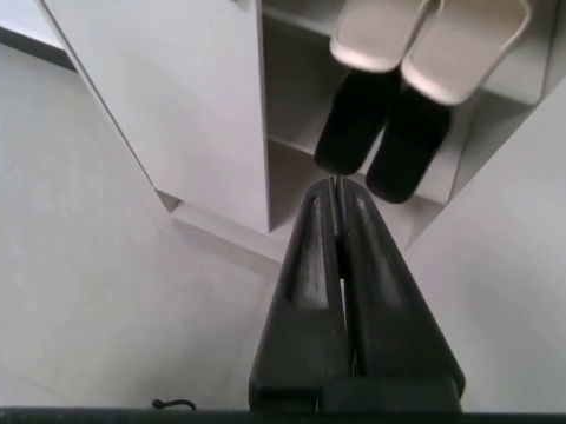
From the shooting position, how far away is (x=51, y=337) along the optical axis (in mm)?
845

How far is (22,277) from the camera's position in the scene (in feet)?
2.943

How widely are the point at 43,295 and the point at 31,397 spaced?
0.206 m

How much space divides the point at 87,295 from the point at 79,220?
19.4 cm

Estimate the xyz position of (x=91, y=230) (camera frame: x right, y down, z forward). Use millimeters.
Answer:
(-455, 43, 945)

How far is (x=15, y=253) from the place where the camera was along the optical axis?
0.926 m

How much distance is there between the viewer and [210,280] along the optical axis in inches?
34.32

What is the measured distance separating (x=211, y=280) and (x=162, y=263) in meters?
0.124

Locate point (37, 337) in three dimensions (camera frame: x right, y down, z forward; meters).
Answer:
(-0.523, 0.268, 0.851)

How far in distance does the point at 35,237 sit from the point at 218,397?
0.576 m

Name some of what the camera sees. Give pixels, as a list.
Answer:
- black slippers (387, 134)

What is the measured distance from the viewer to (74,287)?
880 millimetres

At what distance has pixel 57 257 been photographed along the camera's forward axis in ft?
3.006

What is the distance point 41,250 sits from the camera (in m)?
0.928

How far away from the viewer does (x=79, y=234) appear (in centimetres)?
94.1
